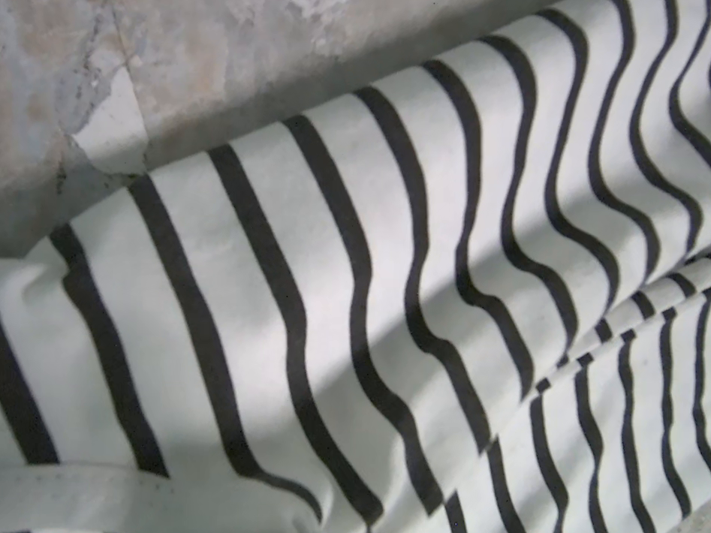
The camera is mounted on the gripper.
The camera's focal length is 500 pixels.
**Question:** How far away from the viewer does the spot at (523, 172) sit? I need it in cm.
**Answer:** 14.7 cm

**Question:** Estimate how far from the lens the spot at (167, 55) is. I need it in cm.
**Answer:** 11.0 cm

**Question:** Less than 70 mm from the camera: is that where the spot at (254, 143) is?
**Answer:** No

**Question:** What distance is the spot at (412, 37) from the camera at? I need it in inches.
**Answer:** 5.4 in

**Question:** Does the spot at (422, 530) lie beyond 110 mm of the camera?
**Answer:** Yes

